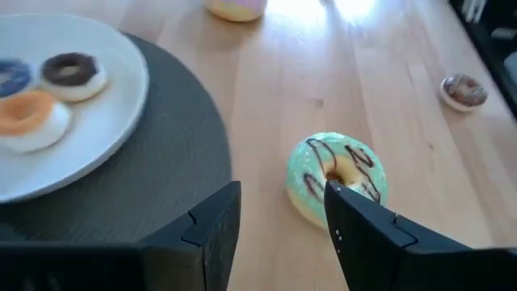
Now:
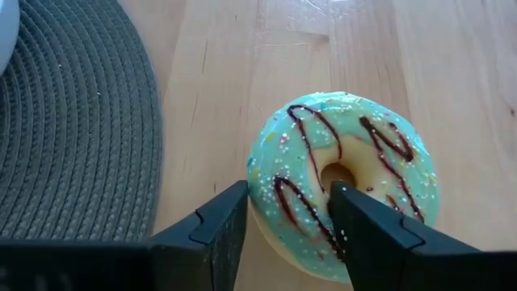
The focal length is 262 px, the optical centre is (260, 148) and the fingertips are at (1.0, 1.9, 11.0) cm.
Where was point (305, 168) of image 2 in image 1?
[318, 170]
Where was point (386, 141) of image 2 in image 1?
[359, 157]
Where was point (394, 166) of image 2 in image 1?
[364, 169]
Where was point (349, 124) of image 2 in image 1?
[339, 149]
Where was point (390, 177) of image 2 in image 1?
[362, 175]
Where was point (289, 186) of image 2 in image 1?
[311, 178]
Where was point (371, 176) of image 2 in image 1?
[352, 175]
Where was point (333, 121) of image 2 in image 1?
[331, 147]
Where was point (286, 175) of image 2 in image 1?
[309, 172]
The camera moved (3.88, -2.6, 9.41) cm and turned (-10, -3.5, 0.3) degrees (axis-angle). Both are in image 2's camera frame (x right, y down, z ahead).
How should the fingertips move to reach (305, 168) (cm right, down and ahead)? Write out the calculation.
Same point in image 1: (318, 170)
Lens distortion: small
Corrected for the turn = (318, 170) rotated by (10, 3.5, -0.3) degrees = (335, 124)
Shift in y = 124 - 168 = -44 px
Pixels from centre = 124 - 148 = -24 px
Depth = (focal length * move down - pixels from centre * move ahead) / shift = (262 * (-2.6) - (-24) * 9.41) / (-44) = (-681.2 - (-225.84)) / (-44) = -455.36 / (-44) = 10.3 cm
Right of the camera = (x - centre x) * depth / focal length = (305 - 260) * 10.3 / 262 = 1.8 cm
Down from the camera = (y - centre y) * depth / focal length = (168 - 148) * 10.3 / 262 = 0.8 cm
From the fingertips = (right, down, depth) - fingertips = (1.8, 0.8, 10.3) - (1.0, 1.9, 11.0) = (0.8, -1.1, -0.7) cm
Between the fingers? maybe
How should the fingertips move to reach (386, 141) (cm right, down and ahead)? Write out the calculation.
Same point in image 1: (359, 157)
Lens distortion: small
Corrected for the turn = (359, 157) rotated by (10, 3.5, -0.3) degrees = (379, 110)
Shift in y = 110 - 141 = -31 px
Pixels from centre = 110 - 148 = -38 px
Depth = (focal length * move down - pixels from centre * move ahead) / shift = (262 * (-2.6) - (-38) * 9.41) / (-31) = (-681.2 - (-357.58)) / (-31) = -323.62 / (-31) = 10.4 cm
Right of the camera = (x - centre x) * depth / focal length = (386 - 260) * 10.4 / 262 = 5.0 cm
Down from the camera = (y - centre y) * depth / focal length = (141 - 148) * 10.4 / 262 = -0.3 cm
From the fingertips = (right, down, depth) - fingertips = (5.0, -0.3, 10.4) - (1.0, 1.9, 11.0) = (4.0, -2.2, -0.6) cm
Between the fingers? no
